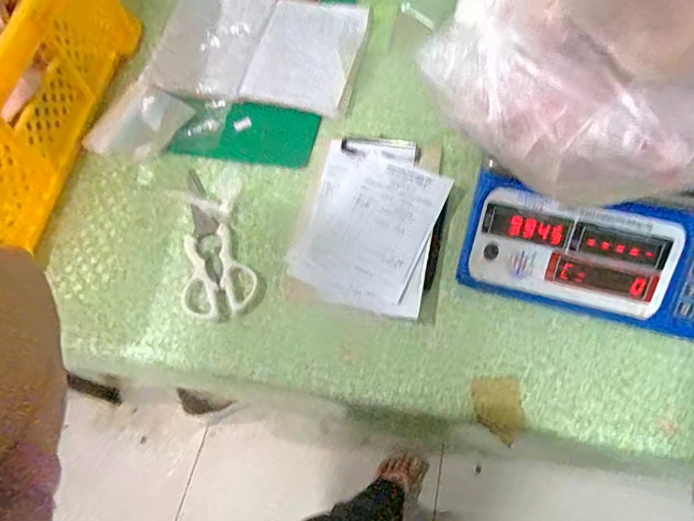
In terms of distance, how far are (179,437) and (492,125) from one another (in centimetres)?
116.5

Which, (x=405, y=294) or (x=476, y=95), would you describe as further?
(x=405, y=294)

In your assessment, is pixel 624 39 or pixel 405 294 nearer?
pixel 624 39

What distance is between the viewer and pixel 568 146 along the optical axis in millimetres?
306

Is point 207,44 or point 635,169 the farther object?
point 207,44

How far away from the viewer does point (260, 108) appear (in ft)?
2.05

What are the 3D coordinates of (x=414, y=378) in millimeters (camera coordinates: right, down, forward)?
(67, 114, 461)

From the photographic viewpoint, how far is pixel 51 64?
556mm

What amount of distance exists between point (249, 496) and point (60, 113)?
3.169 feet

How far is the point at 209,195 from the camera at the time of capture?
22.32 inches

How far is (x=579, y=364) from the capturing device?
0.46 m

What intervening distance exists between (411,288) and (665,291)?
23.9cm

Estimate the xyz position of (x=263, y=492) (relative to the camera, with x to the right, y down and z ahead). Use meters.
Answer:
(-0.200, 0.563, 1.180)

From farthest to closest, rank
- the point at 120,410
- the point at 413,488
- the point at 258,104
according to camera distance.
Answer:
the point at 120,410, the point at 413,488, the point at 258,104

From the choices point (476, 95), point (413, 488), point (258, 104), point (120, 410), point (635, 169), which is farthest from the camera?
point (120, 410)

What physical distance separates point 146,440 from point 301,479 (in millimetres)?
401

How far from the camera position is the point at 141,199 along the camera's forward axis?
579 millimetres

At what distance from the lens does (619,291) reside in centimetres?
44.0

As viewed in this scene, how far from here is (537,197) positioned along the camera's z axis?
0.43 m

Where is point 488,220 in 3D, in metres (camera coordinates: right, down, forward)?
(0.138, -0.039, 0.453)

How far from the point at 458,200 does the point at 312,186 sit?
0.568ft

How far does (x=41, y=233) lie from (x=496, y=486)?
3.267ft

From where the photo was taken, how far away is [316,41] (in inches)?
26.23
